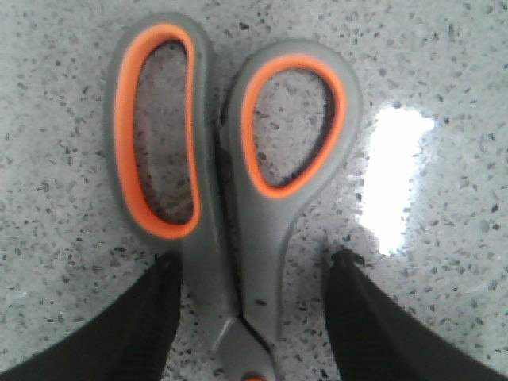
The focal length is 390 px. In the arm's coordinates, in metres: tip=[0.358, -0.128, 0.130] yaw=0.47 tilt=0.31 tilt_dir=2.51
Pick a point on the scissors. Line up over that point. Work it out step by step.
Scissors: pixel (240, 321)
Going straight down, the gripper lands at: (255, 278)
Offset right in the picture ~ -0.005 m
Offset up in the picture ~ -0.016 m
Picture right, in the arm's axes = (cos(yaw), sin(yaw)) = (cos(0.47), sin(0.47)) = (0.892, 0.453)
Picture up, in the arm's axes = (-sin(yaw), cos(yaw)) = (-0.453, 0.892)
Move = offset right * picture right + offset up * picture up = -0.005 * (0.892, 0.453) + (-0.016) * (-0.453, 0.892) = (0.003, -0.017) m
New position = tip + move = (0.358, -0.128) + (0.003, -0.017) = (0.361, -0.145) m
Distance to move = sqrt(0.003**2 + (-0.017)**2) = 0.017 m
Already lined up (within 0.02 m)? 0.017 < 0.02, so yes
